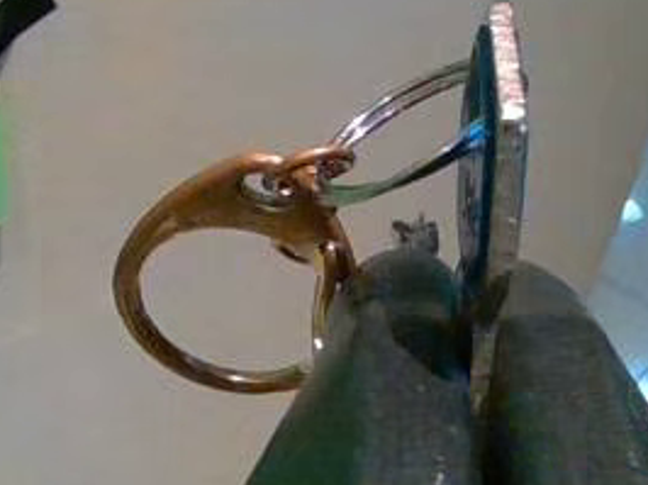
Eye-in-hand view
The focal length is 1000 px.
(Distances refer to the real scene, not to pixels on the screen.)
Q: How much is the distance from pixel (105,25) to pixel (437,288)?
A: 13.5 inches.
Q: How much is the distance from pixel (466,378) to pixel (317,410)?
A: 0.5 inches.
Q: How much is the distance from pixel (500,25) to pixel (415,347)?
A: 1.4 inches.
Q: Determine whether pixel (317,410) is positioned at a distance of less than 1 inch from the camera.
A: No.
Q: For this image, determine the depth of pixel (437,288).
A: 3.3 inches.
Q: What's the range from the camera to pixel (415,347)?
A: 3.0 inches.
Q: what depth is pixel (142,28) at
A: 16.3 inches.
